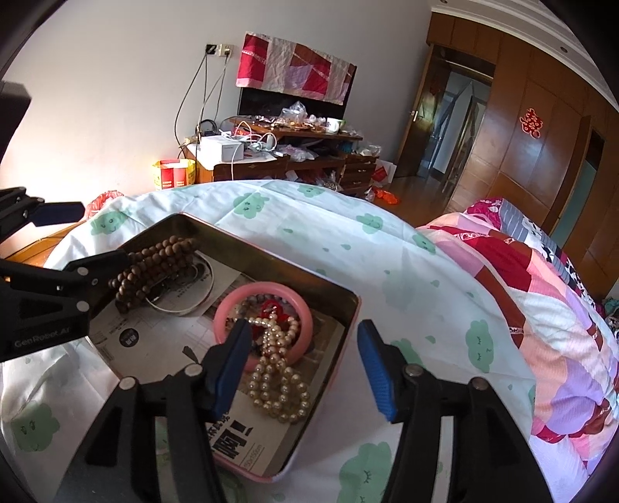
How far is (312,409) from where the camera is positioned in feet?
0.457

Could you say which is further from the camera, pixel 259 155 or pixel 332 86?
pixel 332 86

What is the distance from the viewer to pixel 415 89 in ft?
6.825

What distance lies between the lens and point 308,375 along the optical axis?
0.162m

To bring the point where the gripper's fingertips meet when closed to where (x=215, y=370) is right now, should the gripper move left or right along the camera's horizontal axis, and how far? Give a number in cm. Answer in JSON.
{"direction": "left", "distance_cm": 3.2}

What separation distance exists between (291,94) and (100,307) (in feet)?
5.030

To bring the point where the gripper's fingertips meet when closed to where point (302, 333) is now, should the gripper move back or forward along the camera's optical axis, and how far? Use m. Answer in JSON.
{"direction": "forward", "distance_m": 0.043}

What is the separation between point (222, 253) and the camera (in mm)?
221

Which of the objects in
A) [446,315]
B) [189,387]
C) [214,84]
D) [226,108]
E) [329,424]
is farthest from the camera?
[226,108]

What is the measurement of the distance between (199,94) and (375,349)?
4.895 feet

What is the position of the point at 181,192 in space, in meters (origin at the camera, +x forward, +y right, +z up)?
(0.309, -0.179, 0.105)

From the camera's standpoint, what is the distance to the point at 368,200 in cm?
197.6

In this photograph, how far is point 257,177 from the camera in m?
1.176

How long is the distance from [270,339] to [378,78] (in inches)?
97.85

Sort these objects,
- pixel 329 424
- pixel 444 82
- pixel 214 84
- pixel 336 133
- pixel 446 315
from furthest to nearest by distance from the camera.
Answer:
pixel 444 82
pixel 336 133
pixel 214 84
pixel 446 315
pixel 329 424

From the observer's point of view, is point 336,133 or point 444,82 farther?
point 444,82

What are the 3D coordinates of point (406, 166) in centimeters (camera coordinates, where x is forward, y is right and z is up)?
(293.4, 147.8, 137.6)

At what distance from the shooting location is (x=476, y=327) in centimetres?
21.9

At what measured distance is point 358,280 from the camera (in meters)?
0.257

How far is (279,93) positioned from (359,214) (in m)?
1.294

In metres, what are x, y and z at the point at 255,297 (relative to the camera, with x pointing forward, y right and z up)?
(0.194, -0.039, -0.028)

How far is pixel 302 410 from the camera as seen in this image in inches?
5.28

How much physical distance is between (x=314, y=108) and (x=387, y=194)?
1081 millimetres

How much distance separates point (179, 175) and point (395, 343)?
4.109 ft

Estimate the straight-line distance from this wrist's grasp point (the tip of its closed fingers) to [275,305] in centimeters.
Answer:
6.7

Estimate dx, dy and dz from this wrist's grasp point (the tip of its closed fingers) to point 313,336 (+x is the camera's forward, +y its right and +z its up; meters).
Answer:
(0.060, 0.009, -0.024)
